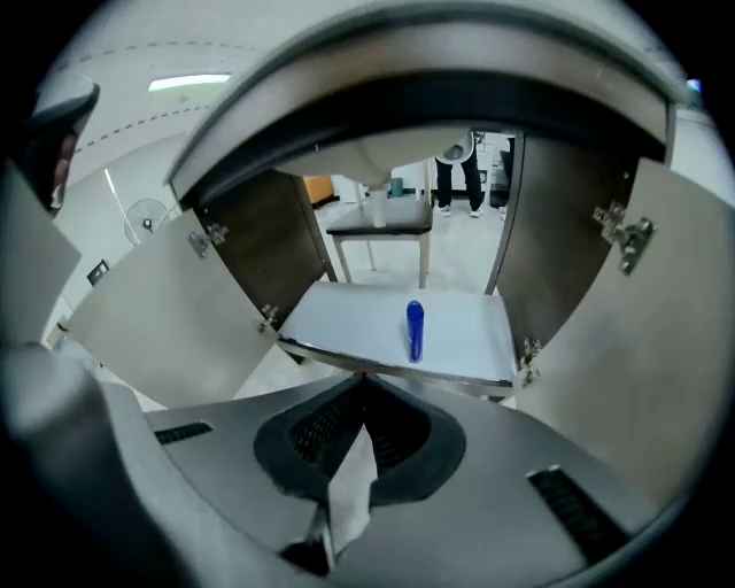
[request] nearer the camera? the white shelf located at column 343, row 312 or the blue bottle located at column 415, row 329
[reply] the blue bottle
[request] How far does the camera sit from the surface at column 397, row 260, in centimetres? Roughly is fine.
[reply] approximately 115 cm
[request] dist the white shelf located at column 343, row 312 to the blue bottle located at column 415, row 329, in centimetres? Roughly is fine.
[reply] approximately 29 cm
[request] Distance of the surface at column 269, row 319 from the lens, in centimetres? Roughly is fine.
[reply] approximately 48 cm
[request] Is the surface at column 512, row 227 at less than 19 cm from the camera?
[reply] no
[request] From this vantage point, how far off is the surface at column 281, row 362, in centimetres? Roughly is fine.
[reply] approximately 71 cm
